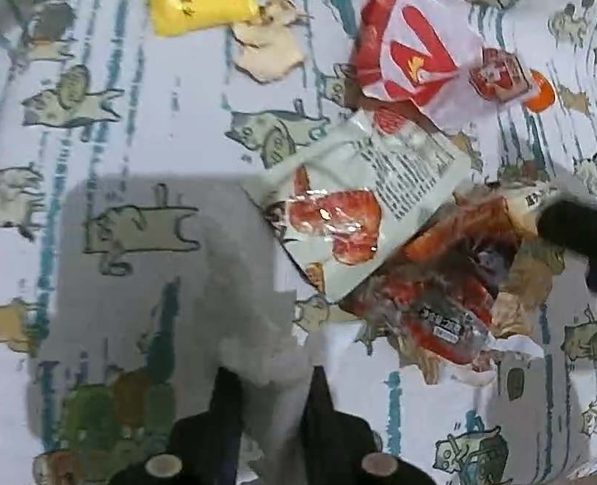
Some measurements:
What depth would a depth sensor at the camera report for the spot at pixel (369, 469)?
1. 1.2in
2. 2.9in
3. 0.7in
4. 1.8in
2
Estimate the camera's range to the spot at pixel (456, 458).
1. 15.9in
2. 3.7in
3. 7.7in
3
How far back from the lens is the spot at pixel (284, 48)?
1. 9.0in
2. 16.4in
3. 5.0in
1
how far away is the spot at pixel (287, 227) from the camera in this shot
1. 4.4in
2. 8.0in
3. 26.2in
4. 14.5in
2
